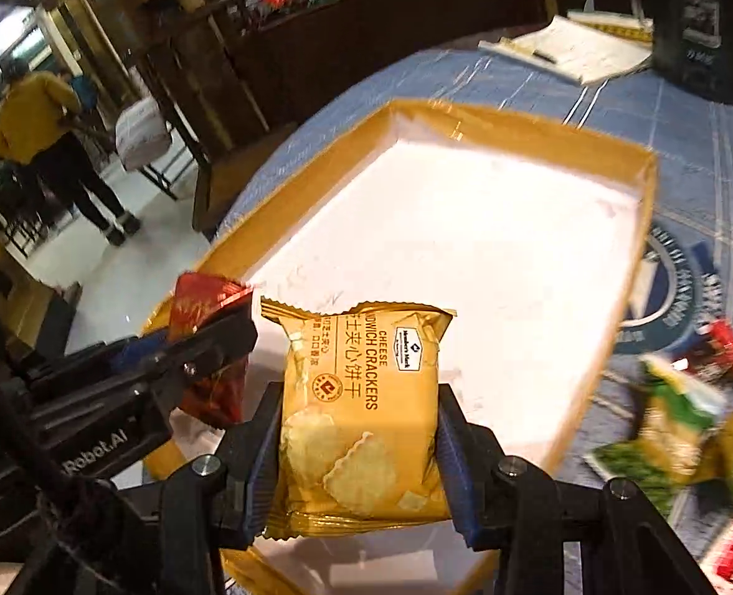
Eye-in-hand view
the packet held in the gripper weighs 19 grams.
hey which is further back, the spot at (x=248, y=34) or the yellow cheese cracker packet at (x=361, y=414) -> spot at (x=248, y=34)
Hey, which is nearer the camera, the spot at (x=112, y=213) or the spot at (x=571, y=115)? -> spot at (x=571, y=115)
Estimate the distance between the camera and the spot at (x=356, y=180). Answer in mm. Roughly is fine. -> 311
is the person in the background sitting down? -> no, the person in the background is standing up.
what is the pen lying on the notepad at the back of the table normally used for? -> it's used for writing things down.
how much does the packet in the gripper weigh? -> the packet in the gripper weighs 19 grams.
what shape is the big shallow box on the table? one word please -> rectangular
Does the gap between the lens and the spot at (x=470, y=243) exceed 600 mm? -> Nope
